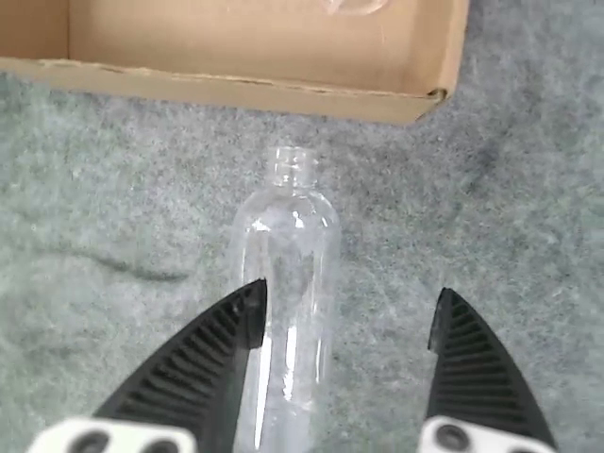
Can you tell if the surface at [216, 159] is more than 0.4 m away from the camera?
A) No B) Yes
A)
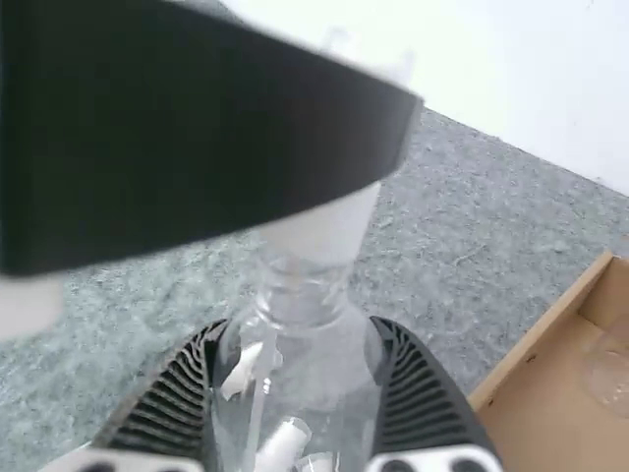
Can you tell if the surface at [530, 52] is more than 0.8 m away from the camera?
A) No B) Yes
A)
